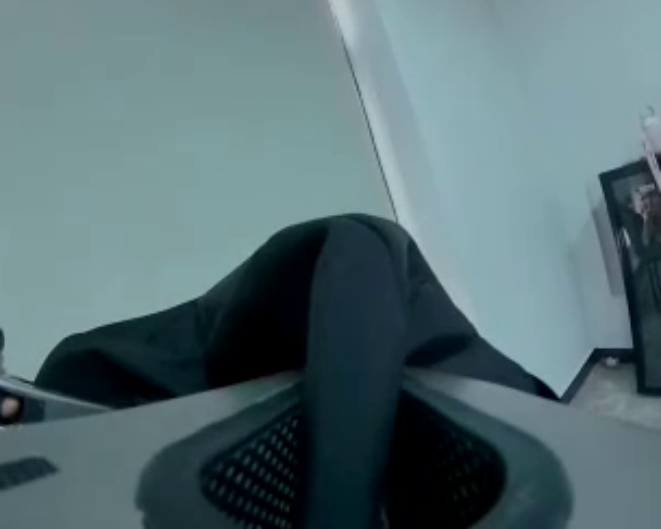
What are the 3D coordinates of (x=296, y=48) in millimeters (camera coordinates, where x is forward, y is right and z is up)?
(993, -135, 745)

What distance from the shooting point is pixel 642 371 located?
1.073 m

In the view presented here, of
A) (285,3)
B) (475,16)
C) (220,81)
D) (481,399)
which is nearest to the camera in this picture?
(481,399)

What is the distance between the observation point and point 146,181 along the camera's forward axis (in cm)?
77.1

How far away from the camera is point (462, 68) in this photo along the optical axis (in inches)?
44.83

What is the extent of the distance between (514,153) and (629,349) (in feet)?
3.959

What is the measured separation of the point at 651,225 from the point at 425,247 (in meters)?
0.917

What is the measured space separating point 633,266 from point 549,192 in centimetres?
55.3

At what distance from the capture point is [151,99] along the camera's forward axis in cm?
77.0

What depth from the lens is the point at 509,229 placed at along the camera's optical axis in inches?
46.31

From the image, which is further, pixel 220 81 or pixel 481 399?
pixel 220 81

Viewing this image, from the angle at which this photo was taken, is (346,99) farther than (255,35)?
Yes

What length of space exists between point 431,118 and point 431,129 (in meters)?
0.044

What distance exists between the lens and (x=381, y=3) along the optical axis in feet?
3.102

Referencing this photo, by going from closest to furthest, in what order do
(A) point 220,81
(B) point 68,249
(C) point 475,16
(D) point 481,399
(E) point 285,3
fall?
(D) point 481,399 < (B) point 68,249 < (A) point 220,81 < (E) point 285,3 < (C) point 475,16

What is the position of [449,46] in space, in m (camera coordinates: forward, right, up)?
(1.109, 0.486, 0.893)

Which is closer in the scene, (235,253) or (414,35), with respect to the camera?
(235,253)

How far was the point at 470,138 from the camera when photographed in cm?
110.7

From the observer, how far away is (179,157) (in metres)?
0.811

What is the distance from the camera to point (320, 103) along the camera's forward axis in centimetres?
102.9

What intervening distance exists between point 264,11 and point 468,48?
91.3 centimetres

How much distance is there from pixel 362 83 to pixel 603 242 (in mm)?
1414

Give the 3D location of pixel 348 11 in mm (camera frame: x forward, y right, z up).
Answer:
(1048, 53, 983)
